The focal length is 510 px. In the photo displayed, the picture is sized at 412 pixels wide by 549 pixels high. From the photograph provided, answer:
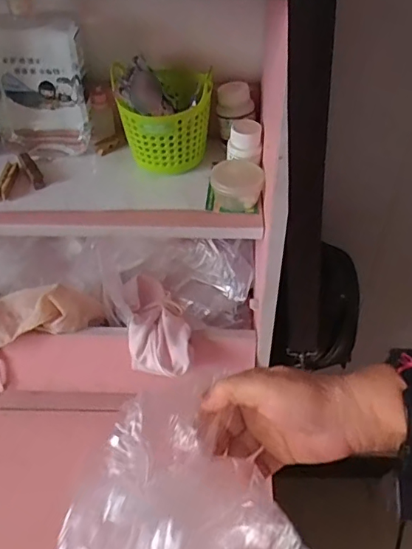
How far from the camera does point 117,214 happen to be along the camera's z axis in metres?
0.523

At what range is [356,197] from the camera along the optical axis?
84.8cm

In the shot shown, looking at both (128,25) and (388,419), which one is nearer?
(388,419)

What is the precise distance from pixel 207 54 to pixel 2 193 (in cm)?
27.6

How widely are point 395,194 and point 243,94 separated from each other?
367 mm

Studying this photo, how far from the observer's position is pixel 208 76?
0.520m

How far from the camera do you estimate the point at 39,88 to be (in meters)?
0.567

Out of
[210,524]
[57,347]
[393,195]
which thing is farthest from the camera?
[393,195]

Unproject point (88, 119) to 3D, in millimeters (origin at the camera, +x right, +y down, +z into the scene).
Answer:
(-141, -186, 598)

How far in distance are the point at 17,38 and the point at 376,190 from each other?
57.5 centimetres

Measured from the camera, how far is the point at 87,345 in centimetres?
61.2

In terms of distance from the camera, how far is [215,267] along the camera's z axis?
642 millimetres

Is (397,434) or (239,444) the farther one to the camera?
(239,444)

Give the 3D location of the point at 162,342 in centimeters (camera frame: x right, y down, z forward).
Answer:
(-4.9, 7.4, 58.8)

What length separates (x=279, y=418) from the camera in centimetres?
38.2

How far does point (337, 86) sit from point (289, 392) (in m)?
0.463

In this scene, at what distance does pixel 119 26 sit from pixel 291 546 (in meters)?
0.530

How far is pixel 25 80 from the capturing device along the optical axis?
56.0 centimetres

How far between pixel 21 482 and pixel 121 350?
183 millimetres

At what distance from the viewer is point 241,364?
610 millimetres

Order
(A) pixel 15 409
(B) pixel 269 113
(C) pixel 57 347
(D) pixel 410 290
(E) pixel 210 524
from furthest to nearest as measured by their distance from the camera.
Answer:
(D) pixel 410 290 → (A) pixel 15 409 → (C) pixel 57 347 → (B) pixel 269 113 → (E) pixel 210 524

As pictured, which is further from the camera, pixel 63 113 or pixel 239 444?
pixel 63 113

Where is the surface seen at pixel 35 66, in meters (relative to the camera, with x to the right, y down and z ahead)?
(-0.190, -0.232, 0.550)
